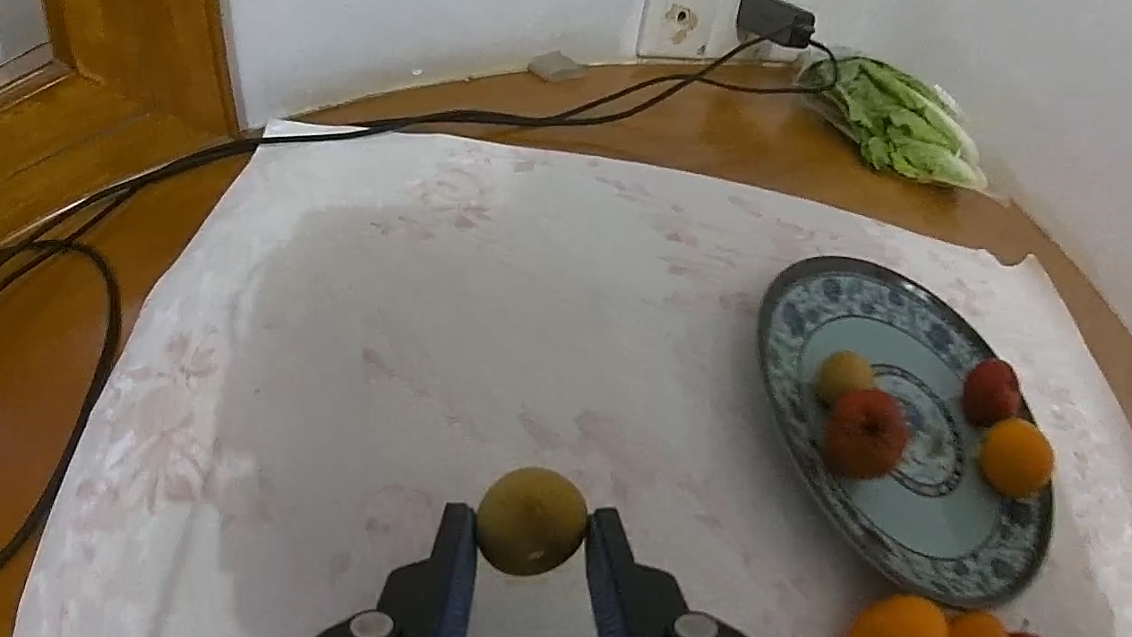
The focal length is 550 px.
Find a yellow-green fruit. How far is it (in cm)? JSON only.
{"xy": [529, 520], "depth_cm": 11.0}
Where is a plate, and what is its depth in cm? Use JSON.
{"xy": [801, 324], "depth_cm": 21.4}
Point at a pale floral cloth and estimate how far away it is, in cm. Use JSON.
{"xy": [388, 324], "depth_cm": 19.6}
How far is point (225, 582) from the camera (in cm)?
13.1
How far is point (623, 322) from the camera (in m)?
0.21
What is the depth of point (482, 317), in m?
0.20
